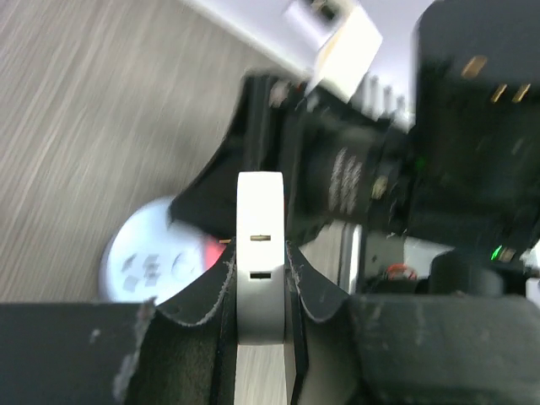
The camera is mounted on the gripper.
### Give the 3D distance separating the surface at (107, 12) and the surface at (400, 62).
14 in

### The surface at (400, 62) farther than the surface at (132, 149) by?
7 in

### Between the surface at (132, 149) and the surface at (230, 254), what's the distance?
7 in

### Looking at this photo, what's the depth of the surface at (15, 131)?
9 in

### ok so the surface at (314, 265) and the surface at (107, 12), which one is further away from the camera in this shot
The surface at (314, 265)

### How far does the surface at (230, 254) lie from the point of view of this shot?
5 in

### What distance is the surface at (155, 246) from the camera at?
9 in

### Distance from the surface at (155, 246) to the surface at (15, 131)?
5 in

